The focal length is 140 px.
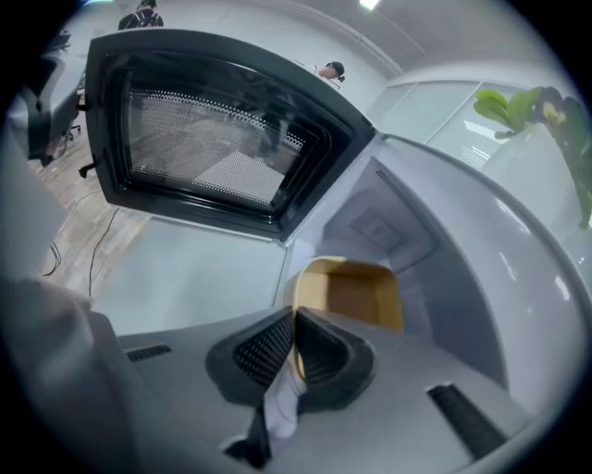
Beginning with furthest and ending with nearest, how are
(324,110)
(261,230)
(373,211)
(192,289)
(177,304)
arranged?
(261,230) → (373,211) → (192,289) → (177,304) → (324,110)

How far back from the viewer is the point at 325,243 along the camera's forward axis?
253mm

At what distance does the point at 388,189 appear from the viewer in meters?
0.16

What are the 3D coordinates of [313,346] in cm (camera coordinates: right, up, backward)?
(1.1, -7.6, -8.2)

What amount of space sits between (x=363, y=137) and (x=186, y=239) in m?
0.28

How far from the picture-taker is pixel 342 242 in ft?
0.86

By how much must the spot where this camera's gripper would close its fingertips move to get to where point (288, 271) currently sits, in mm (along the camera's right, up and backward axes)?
(-7, -1, -105)

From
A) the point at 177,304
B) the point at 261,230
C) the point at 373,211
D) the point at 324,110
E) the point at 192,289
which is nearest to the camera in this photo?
the point at 324,110

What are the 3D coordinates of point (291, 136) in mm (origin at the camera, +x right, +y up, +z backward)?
(-6, 115, -140)

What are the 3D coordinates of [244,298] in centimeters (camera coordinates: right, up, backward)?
(-8.0, -9.4, -19.5)

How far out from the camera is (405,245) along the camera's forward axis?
0.824ft

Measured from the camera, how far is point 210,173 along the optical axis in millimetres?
160

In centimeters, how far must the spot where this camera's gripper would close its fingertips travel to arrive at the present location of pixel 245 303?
12.1

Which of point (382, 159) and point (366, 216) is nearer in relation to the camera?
point (382, 159)

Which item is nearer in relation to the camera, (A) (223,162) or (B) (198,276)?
(A) (223,162)

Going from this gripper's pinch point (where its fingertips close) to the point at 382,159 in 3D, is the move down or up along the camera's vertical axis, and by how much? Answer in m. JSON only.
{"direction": "up", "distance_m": 0.130}

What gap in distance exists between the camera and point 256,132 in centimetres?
13.1

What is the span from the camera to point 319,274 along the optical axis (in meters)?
0.16

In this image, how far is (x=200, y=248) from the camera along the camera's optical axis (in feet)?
0.64

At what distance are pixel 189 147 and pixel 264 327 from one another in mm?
200

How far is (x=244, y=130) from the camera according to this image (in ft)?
0.42

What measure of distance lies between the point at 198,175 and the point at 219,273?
14.6 cm

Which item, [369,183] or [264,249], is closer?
[369,183]

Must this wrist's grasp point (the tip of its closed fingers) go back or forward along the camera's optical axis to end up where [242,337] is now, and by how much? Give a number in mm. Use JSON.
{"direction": "back", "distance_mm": 49}

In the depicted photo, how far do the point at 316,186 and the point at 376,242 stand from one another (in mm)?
175

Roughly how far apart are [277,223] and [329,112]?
0.579 feet

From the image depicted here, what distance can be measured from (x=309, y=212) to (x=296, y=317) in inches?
6.29
